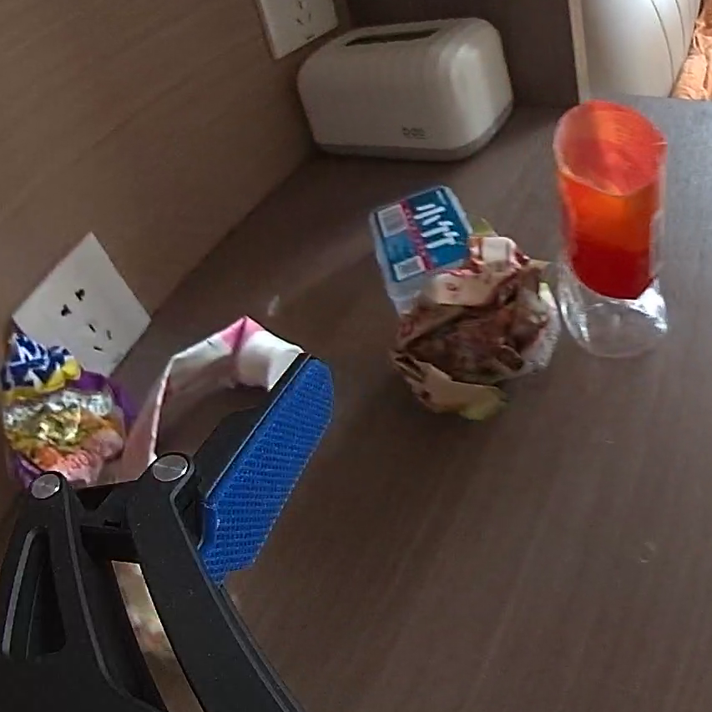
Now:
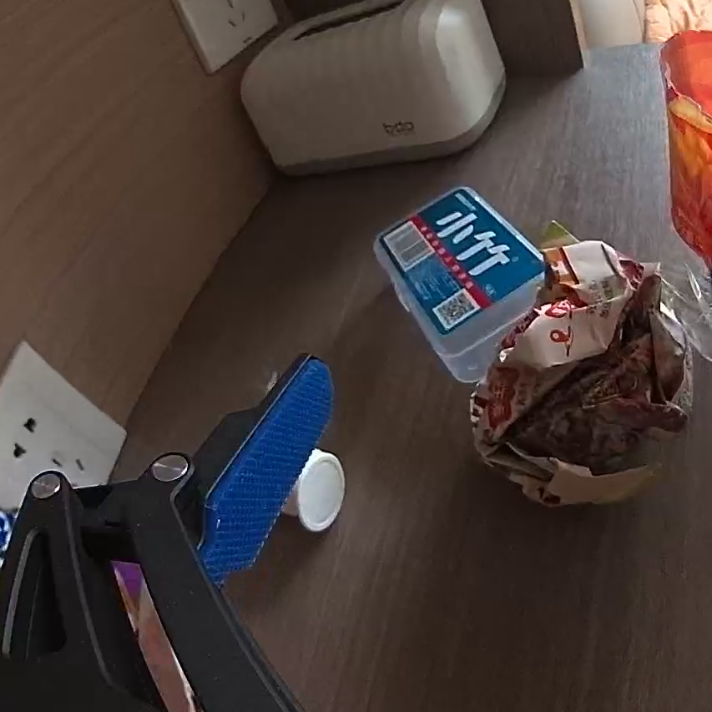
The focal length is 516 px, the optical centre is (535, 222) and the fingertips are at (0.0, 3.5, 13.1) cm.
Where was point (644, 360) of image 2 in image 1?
[505, 317]
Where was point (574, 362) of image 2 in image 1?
[459, 307]
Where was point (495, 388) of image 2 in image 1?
[410, 316]
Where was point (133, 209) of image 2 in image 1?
[197, 153]
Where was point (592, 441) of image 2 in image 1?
[456, 360]
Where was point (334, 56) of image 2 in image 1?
[372, 66]
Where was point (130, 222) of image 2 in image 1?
[192, 162]
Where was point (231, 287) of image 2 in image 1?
[260, 228]
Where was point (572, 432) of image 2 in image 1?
[445, 351]
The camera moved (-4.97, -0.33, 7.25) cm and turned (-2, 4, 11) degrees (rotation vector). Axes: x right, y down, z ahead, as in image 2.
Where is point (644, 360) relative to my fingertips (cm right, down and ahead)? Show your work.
Match in image 1: (505, 317)
Lens distortion: small
Corrected for the turn = (505, 317) rotated by (2, -4, -11) degrees = (486, 306)
Parallax in x = 486 - 644 = -158 px
Pixels from centre = 486 - 535 = -49 px
Depth = (focal length × move right - pixels from centre × move ahead) / parallax = (516 × (-4.97) - (-49) × 7.25) / (-158) = (-2564.52 - (-355.25)) / (-158) = -2209.27 / (-158) = 14.0 cm
Right of the camera ≈ 3.1 cm
Down from the camera ≈ 3.9 cm
From the fingertips = (right, down, depth) - fingertips = (3.1, 3.9, 14.0) - (0.0, 3.5, 13.1) = (3.1, 0.4, 0.9) cm
Would closing now pinch that exact spot? maybe
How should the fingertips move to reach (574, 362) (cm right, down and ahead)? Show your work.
Match in image 1: (459, 307)
Lens distortion: small
Corrected for the turn = (459, 307) rotated by (2, -4, -11) degrees = (439, 306)
Parallax in x = 439 - 574 = -135 px
Pixels from centre = 439 - 535 = -96 px
Depth = (focal length × move right - pixels from centre × move ahead) / parallax = (516 × (-4.97) - (-96) × 7.25) / (-135) = (-2564.52 - (-696)) / (-135) = -1868.52 / (-135) = 13.8 cm
Right of the camera ≈ 1.1 cm
Down from the camera ≈ 3.9 cm
From the fingertips = (right, down, depth) - fingertips = (1.1, 3.9, 13.8) - (0.0, 3.5, 13.1) = (1.1, 0.4, 0.7) cm
Would closing now pinch that exact spot? maybe
